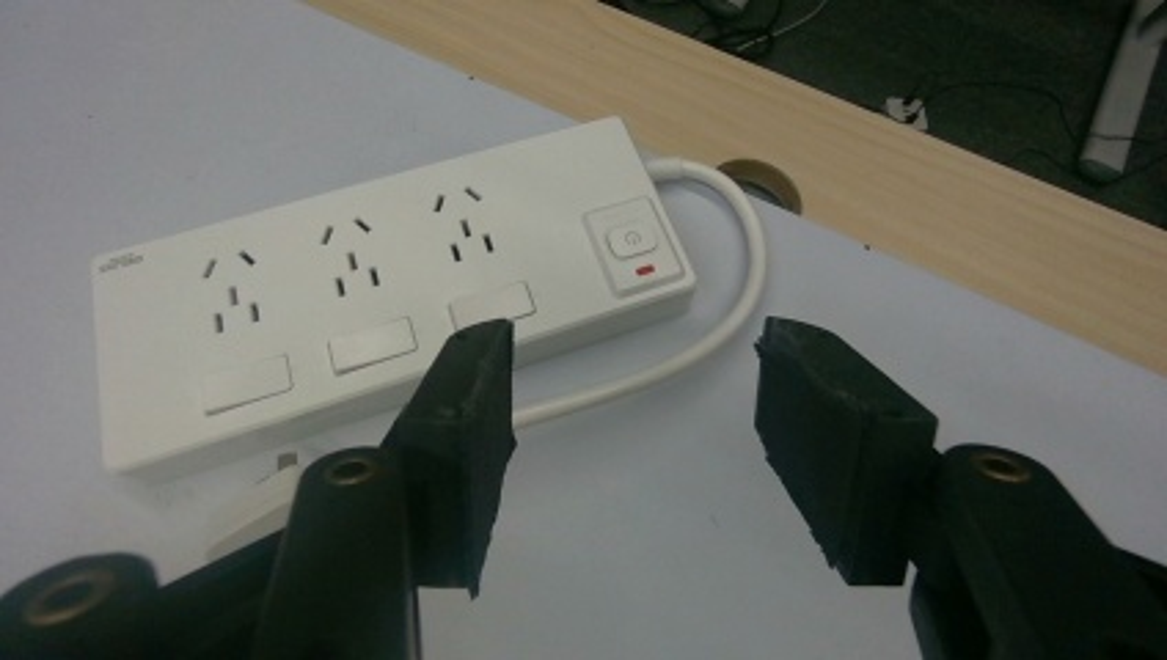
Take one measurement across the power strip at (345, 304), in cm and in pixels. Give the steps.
Real span ≈ 21.0 cm
Edges: (100, 377), (663, 212)
Apparent span = √((663 - 100)² + (377 - 212)²) = 587 px
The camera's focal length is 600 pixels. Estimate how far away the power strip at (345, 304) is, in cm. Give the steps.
Depth = focal length · real span / apparent span = 600 · 21.0 / 587 = 21.5 cm
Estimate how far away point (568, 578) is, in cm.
20.5
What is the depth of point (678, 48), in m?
0.333
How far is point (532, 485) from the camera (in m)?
0.217
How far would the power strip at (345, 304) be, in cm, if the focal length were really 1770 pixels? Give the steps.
Depth = focal length · real span / apparent span = 1770 · 21.0 / 587 = 63.3 cm
